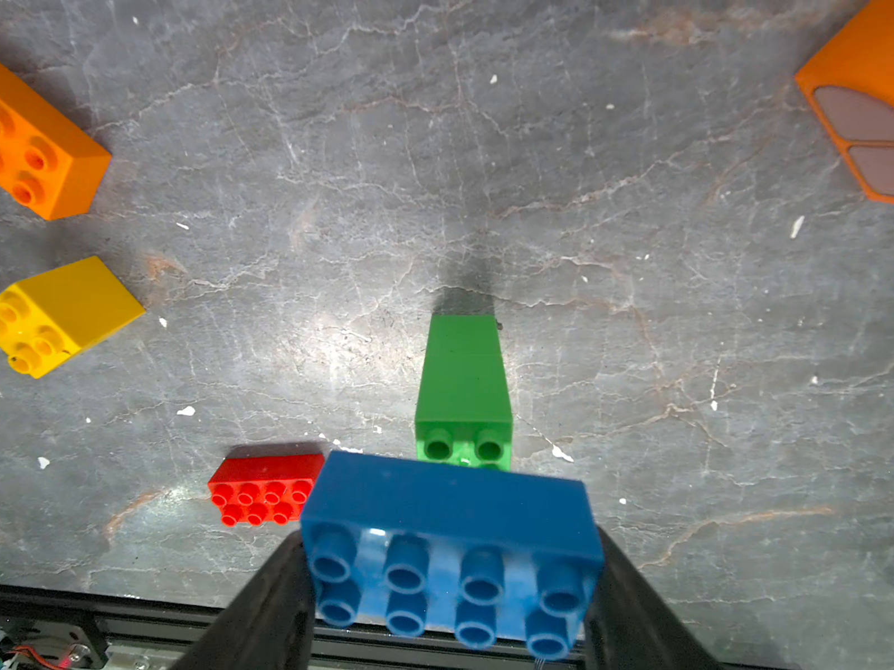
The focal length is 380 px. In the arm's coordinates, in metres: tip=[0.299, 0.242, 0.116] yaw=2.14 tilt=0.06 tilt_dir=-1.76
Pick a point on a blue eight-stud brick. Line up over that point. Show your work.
Blue eight-stud brick: at (452, 522)
Where the gripper would land: (448, 548)
Gap right in the image ~ 0.002 m
Gap up in the image ~ 0.019 m
Image right, in the arm's axes = (cos(yaw), sin(yaw)) = (cos(2.14), sin(2.14)) = (-0.539, 0.842)
Image up, in the arm's axes = (-sin(yaw), cos(yaw)) = (-0.842, -0.539)
Move = gap right * image right + gap up * image up = 0.002 * (-0.539, 0.842) + 0.019 * (-0.842, -0.539) = (-0.017, -0.009) m
Goal = tip + move = (0.299, 0.242) + (-0.017, -0.009) = (0.282, 0.233) m
Distance to move = sqrt((-0.017)**2 + (-0.009)**2) = 0.019 m
Already lined up (within 0.02 m)? 0.019 < 0.02, so yes
